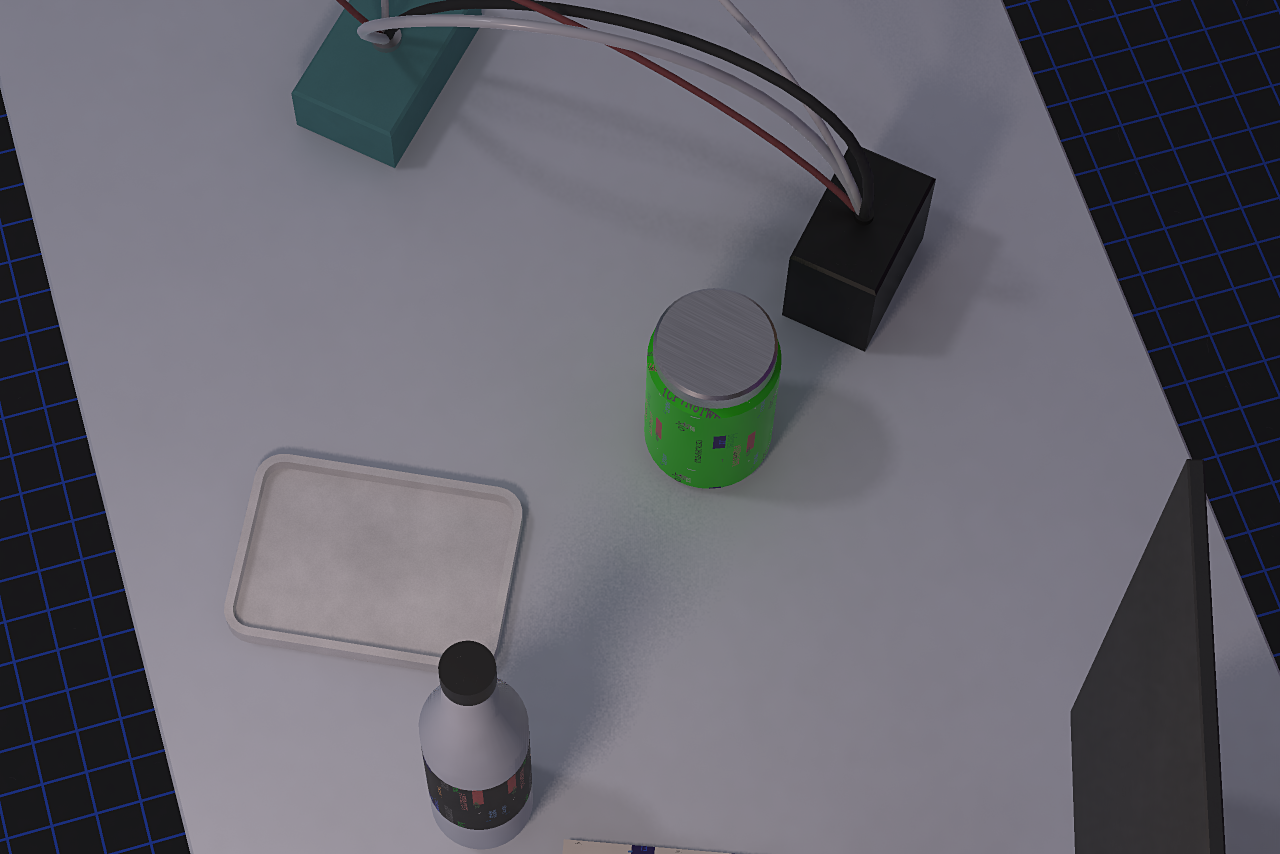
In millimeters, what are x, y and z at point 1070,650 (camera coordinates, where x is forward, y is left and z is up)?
(1779, -259, -135)

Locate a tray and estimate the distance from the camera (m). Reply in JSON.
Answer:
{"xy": [371, 562], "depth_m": 1.792}

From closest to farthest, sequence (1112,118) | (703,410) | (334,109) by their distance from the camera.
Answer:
(703,410) < (334,109) < (1112,118)

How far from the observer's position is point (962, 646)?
1.78 metres

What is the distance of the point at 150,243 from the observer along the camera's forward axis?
1882 millimetres

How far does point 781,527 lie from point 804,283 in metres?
0.15

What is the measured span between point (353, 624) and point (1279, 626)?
1174 mm

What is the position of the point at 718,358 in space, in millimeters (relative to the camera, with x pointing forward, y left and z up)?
(1711, -45, 40)

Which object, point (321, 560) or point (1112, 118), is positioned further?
point (1112, 118)

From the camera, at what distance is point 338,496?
180.9 centimetres

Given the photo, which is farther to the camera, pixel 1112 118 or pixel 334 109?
pixel 1112 118

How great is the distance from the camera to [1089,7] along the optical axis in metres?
2.94

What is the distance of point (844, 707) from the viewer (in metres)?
1.76

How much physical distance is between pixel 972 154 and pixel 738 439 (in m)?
0.29

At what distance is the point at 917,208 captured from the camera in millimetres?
1809

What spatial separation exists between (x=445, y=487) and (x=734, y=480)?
0.18 m

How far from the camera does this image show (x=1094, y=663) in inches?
62.86

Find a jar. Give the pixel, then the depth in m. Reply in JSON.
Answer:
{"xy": [711, 388], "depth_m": 1.703}

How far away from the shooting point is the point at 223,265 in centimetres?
187.7
